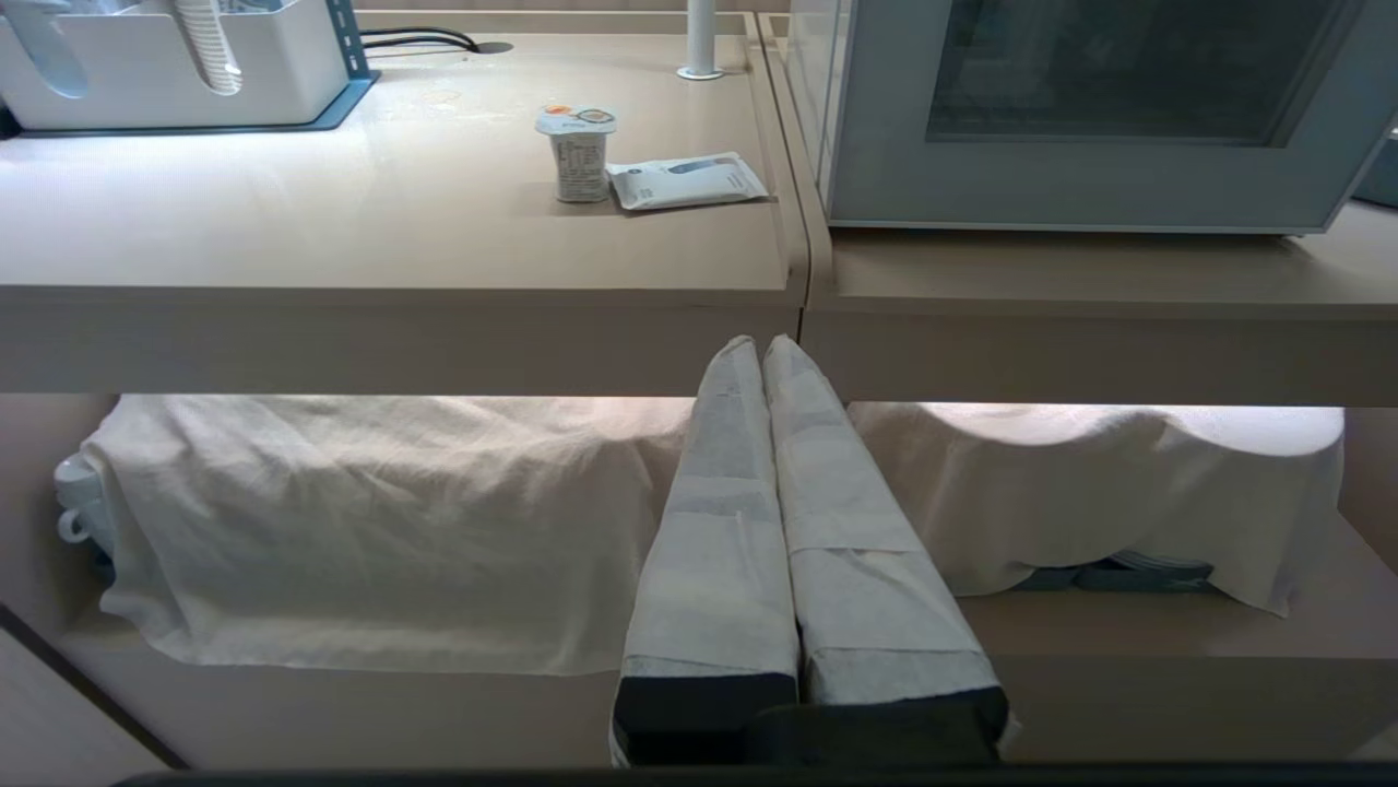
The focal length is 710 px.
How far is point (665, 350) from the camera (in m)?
0.52
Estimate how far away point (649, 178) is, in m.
0.60
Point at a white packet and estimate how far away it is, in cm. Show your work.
Pixel: (711, 178)
Edge pixels: (616, 188), (755, 174)
Apparent span = √((755 - 616)² + (188 - 174)²) = 140 px
Physical span ≈ 12.1 cm
Distance from the camera = focal length × physical span / apparent span = 710 × 12.1 / 140 = 61.4 cm
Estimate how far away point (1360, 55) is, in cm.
45.0
